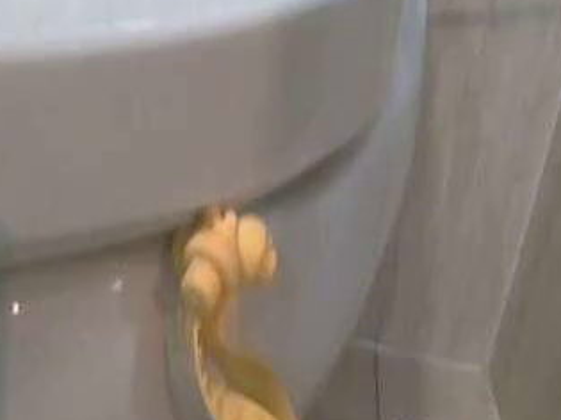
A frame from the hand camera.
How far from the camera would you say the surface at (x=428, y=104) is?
It's about 82.2 cm away.
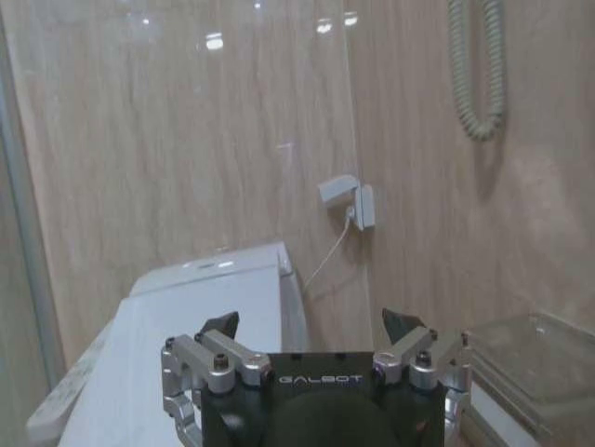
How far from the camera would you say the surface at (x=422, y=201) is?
It's about 59.5 cm away.
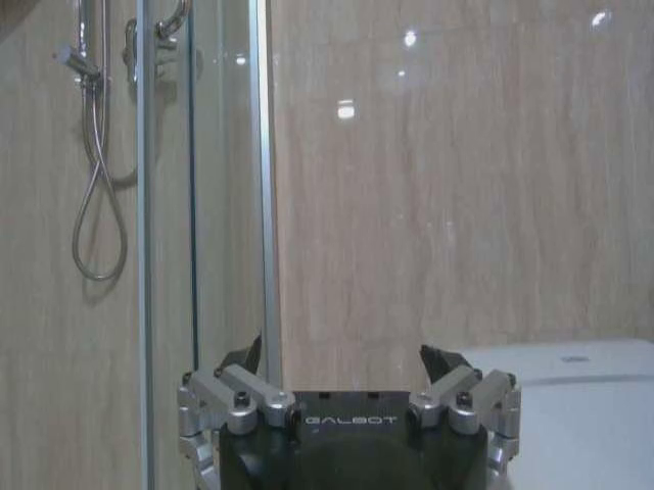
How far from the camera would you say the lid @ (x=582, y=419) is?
It's about 44.2 cm away.
